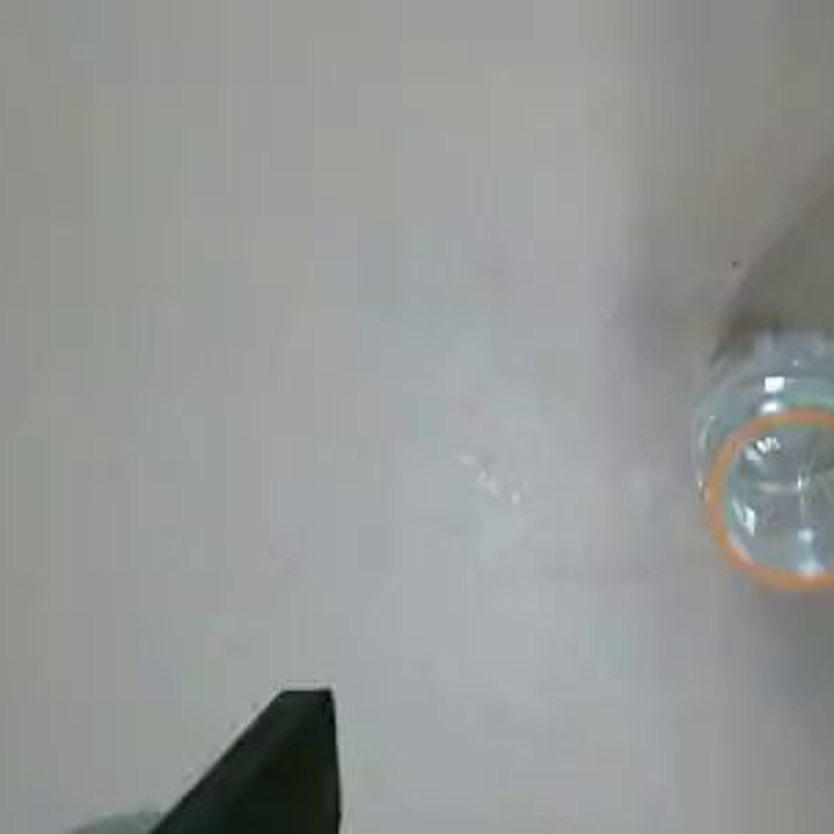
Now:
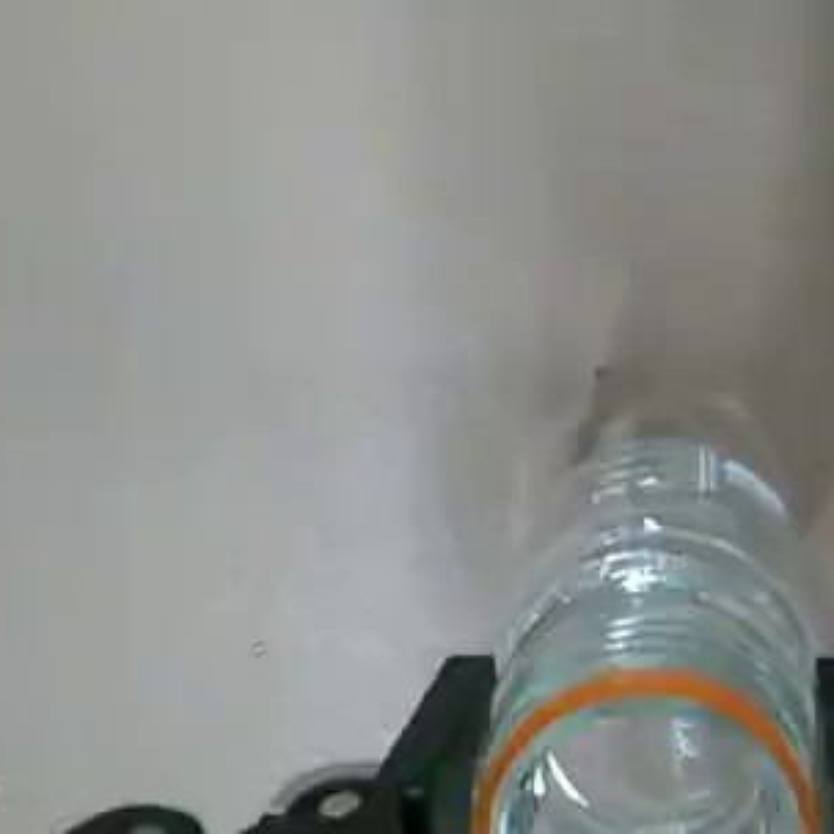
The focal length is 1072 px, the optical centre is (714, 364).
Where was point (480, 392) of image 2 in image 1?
[650, 291]
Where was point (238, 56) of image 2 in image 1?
[484, 57]
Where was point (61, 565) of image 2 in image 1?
[348, 422]
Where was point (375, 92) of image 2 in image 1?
[580, 81]
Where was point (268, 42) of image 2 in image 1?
[506, 48]
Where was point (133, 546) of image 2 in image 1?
[400, 407]
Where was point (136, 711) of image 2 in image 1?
[398, 529]
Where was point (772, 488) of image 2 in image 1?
out of view
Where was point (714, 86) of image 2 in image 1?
[815, 74]
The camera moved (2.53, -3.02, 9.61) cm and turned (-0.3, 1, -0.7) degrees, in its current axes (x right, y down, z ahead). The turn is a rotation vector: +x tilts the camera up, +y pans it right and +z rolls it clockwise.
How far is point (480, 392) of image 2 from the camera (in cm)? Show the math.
Match in image 1: (650, 291)
Lens distortion: small
Without the rotation = (650, 291) rotated by (0.3, -1, 0.7) degrees = (632, 284)
Shift in x = 632 - 480 = 152 px
Pixels from centre = 632 - 714 = -82 px
Depth = (focal length * move right - pixels from centre * move ahead) / shift = (1072 * 2.53 - (-82) * 9.61) / 152 = (2712.16 - (-788.02)) / 152 = 3500.18 / 152 = 23.0 cm
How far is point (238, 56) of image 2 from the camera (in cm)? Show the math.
Match in image 1: (484, 57)
Lens distortion: small
Without the rotation = (484, 57) rotated by (0.3, -1, 0.7) degrees = (468, 47)
Shift in x = 468 - 238 = 230 px
Pixels from centre = 468 - 714 = -246 px
Depth = (focal length * move right - pixels from centre * move ahead) / shift = (1072 * 2.53 - (-246) * 9.61) / 230 = (2712.16 - (-2364.06)) / 230 = 5076.22 / 230 = 22.1 cm
